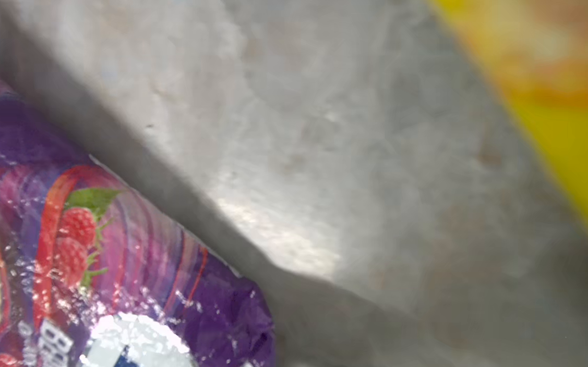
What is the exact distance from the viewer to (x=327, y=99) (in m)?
0.083

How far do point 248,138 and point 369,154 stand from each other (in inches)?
1.24

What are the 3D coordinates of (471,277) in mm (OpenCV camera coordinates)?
(40, 20, 81)

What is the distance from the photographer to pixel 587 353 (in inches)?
2.97

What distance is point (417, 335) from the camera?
8.8 cm

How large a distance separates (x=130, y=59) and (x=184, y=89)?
0.020 meters

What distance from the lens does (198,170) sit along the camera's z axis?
0.101m

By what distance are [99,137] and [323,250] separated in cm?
7.9

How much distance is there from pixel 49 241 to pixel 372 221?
3.37 inches

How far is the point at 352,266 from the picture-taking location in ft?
0.297

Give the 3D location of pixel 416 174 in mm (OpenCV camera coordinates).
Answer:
(27, -2, 80)

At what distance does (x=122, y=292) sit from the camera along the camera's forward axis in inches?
3.46

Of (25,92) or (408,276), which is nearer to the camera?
(408,276)

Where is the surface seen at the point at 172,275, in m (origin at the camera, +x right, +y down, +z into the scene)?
(-0.031, 0.022, 0.087)

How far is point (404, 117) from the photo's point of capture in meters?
0.078

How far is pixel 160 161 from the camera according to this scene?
10.5cm

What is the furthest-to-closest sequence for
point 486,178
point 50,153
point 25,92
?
point 25,92 → point 50,153 → point 486,178

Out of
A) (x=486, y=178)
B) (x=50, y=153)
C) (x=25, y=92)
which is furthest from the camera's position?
(x=25, y=92)

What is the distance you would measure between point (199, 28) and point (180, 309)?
2.64 inches

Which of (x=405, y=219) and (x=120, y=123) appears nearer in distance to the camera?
(x=405, y=219)

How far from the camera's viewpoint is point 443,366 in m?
0.088

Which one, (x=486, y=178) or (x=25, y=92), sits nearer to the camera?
(x=486, y=178)

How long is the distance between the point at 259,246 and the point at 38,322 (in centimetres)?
6.6
